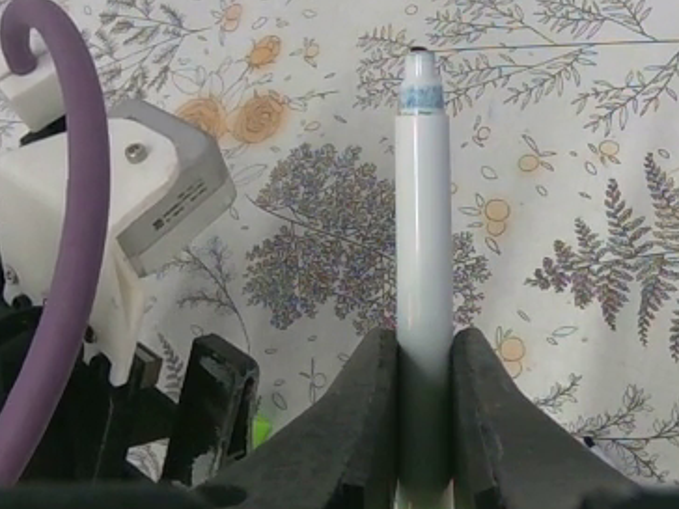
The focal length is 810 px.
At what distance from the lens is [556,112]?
335mm

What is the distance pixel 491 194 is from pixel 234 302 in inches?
5.17

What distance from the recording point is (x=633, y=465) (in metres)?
0.278

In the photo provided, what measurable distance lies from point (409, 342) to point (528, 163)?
0.222 m

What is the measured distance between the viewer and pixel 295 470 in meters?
0.084

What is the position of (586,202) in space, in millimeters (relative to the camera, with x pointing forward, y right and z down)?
(317, 100, -21)

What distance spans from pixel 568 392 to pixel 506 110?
0.414ft

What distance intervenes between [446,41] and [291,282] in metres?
0.133

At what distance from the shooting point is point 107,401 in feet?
0.772

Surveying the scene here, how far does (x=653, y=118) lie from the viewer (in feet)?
1.030

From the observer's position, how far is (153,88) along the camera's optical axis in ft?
1.504

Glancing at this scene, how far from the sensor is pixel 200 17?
1.508 ft

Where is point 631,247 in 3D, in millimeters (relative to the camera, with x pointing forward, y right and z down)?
(302, 113, -3)

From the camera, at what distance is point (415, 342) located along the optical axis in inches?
5.09

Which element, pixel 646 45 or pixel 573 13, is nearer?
pixel 646 45

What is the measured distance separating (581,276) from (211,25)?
0.257 m

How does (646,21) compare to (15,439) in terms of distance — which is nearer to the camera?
(15,439)

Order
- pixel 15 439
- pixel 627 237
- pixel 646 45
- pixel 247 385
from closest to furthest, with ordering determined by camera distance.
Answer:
pixel 15 439
pixel 247 385
pixel 627 237
pixel 646 45

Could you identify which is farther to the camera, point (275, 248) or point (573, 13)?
point (275, 248)

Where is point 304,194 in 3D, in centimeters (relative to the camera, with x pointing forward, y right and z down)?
(38.6, -1.5, -2.8)

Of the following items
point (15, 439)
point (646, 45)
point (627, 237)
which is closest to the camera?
point (15, 439)

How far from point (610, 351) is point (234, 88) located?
0.240m

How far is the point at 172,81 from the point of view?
454 mm
